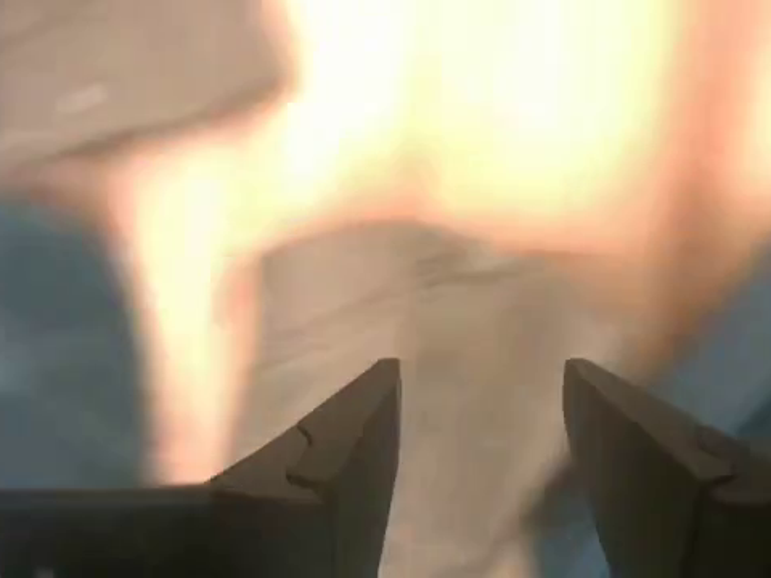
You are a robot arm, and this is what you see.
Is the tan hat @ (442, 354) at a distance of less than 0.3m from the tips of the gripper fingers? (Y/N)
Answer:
Y
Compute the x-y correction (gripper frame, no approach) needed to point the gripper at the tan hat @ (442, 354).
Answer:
left 0.009m; down 0.059m
